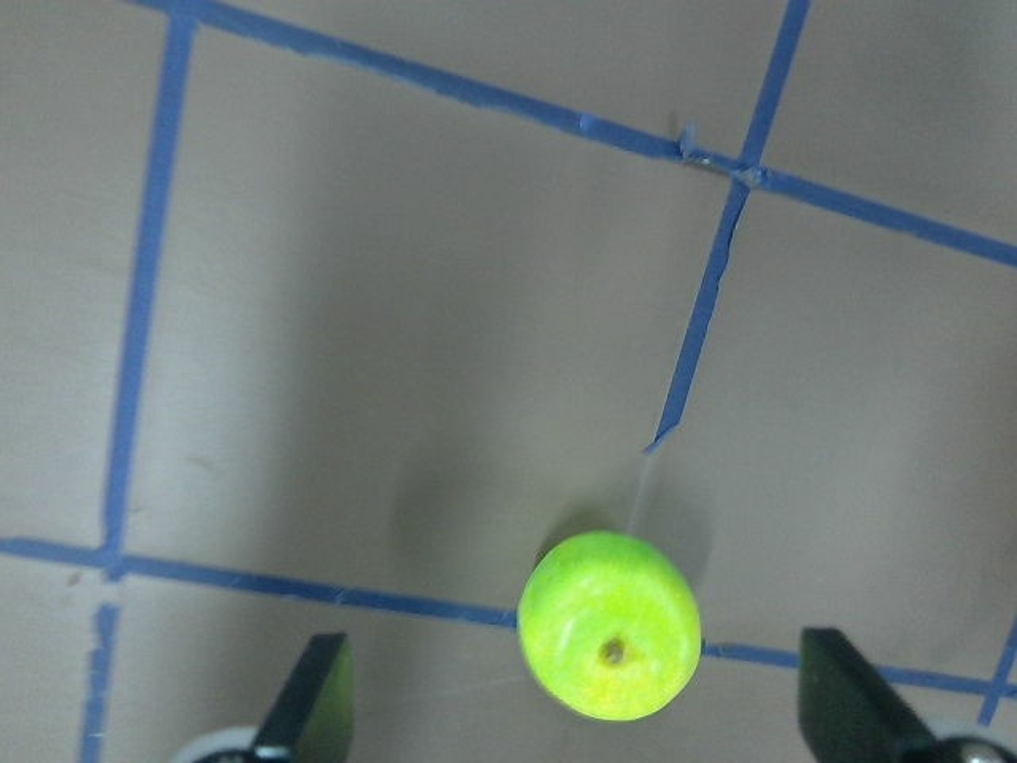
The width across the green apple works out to 0.084 metres.
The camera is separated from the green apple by 0.327 metres.
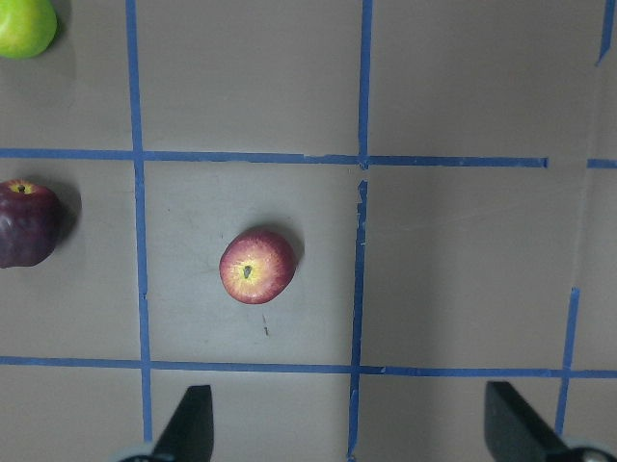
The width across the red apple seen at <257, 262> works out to 0.076 metres.
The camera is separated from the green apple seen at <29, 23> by 0.416 metres.
